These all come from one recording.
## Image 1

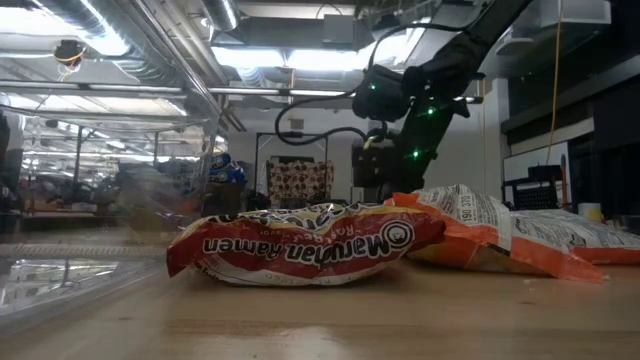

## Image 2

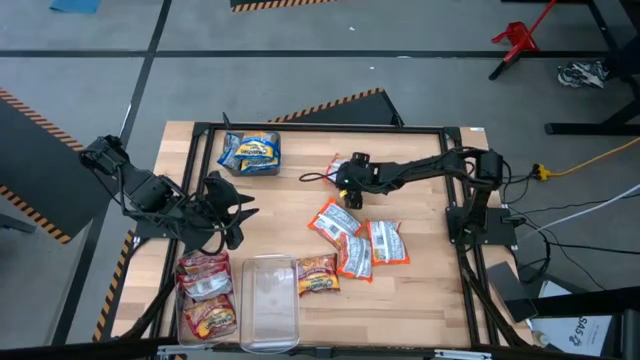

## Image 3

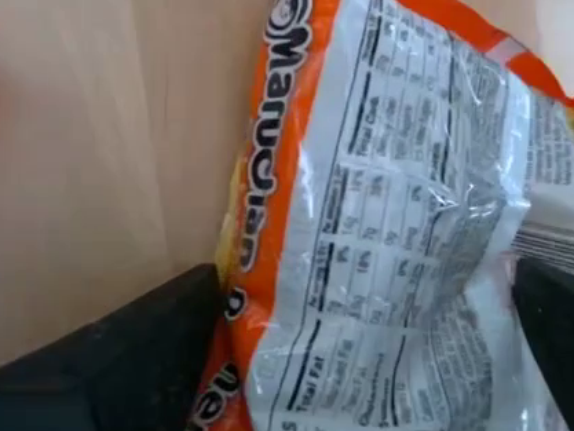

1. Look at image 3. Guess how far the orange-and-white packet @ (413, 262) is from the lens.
From the lens, the orange-and-white packet @ (413, 262) is about 9.2 cm away.
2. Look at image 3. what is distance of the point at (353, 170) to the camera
In camera coordinates, the point at (353, 170) has a depth of 8.8 cm.
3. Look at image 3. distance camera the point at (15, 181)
Seen from the camera, the point at (15, 181) lies at a depth of 9.8 cm.
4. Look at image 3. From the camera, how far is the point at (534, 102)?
The point at (534, 102) sits 11.2 cm from the camera.
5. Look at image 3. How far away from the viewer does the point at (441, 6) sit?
By my estimate, the point at (441, 6) is 11.1 cm from the camera.
